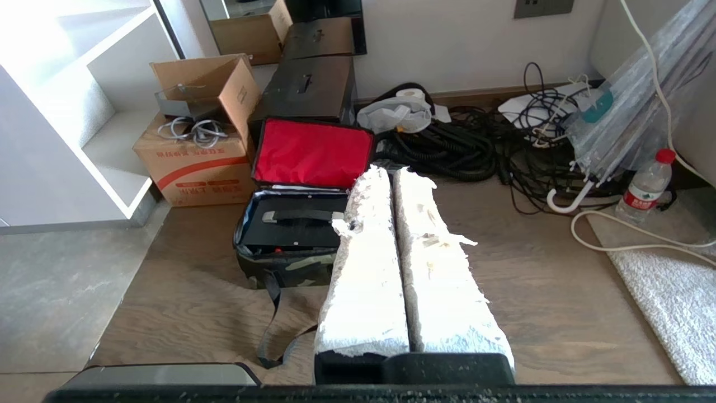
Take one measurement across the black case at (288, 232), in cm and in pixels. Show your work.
Physical size: about 24.0 cm
Edges: (285, 286), (292, 189)
Size in pixels = sqrt((292 - 285)^2 + (286 - 189)^2) = 97 px
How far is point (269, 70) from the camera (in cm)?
128.7
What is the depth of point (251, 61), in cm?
129.0
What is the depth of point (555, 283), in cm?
81.9
